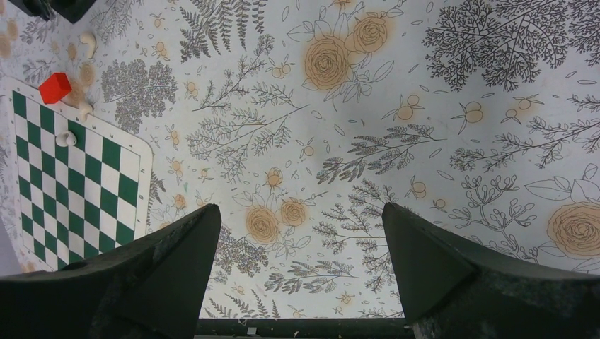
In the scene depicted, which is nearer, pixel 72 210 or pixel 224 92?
pixel 224 92

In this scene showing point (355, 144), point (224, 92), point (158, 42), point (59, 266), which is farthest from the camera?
point (59, 266)

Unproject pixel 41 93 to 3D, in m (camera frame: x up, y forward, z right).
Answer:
(0.112, 0.424, -0.367)

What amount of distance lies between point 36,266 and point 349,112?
0.67 meters

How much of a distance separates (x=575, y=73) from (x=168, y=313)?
25.6 centimetres

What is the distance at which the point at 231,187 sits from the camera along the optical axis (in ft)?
1.08

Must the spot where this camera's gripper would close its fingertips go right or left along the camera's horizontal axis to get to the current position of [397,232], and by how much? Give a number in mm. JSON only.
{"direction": "right", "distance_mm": 40}

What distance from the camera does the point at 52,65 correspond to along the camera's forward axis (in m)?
0.42

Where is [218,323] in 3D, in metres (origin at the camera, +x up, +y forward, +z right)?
(-0.192, 0.388, -0.107)

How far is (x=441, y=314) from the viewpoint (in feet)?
0.29

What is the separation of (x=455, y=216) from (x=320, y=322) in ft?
0.58

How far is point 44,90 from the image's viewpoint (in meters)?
0.42

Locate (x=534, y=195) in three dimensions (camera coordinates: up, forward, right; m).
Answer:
(-0.016, 0.212, 0.162)

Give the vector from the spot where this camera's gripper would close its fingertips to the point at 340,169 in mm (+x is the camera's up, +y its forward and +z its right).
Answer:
(22, 122, 34)

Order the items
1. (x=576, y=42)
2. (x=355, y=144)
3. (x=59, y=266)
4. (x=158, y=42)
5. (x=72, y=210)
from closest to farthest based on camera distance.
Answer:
(x=576, y=42) < (x=355, y=144) < (x=158, y=42) < (x=72, y=210) < (x=59, y=266)

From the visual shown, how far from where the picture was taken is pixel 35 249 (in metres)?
0.56

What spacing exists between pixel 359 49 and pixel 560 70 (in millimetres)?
134

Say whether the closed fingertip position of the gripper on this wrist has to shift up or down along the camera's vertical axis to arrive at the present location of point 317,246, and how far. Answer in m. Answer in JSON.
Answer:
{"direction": "down", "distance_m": 0.054}

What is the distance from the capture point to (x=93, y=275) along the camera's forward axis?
6.3 centimetres

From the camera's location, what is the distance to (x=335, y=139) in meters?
0.27

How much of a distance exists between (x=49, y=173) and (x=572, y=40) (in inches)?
25.56

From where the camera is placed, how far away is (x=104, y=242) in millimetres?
456

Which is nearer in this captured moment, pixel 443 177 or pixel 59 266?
pixel 443 177

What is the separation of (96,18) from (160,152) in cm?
18.2

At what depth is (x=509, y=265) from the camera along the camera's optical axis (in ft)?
0.24

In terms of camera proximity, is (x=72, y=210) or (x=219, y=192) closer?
(x=219, y=192)

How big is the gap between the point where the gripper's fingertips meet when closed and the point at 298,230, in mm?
159
